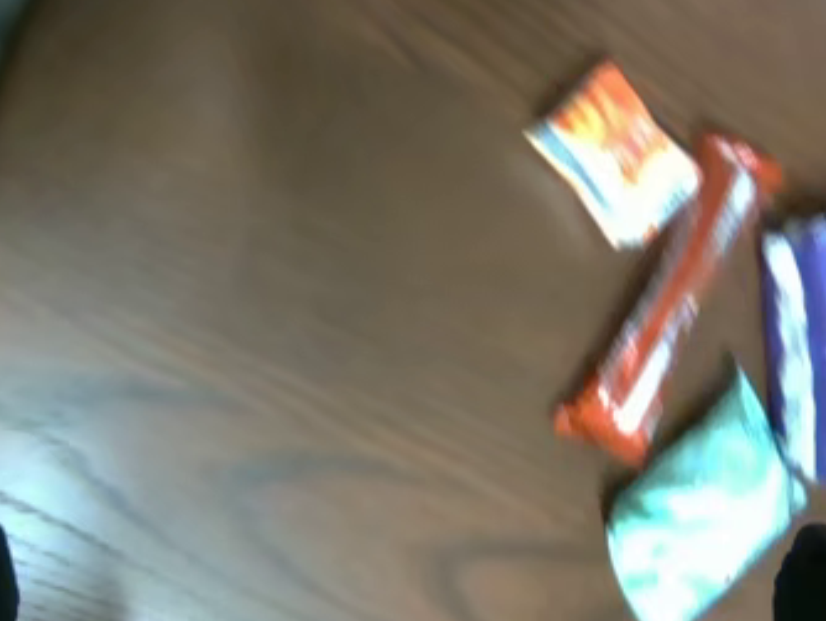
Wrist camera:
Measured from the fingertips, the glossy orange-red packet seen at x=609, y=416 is 32.4 cm away.
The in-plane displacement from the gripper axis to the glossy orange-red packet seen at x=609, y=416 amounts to 10.8 cm right and 16.3 cm down.
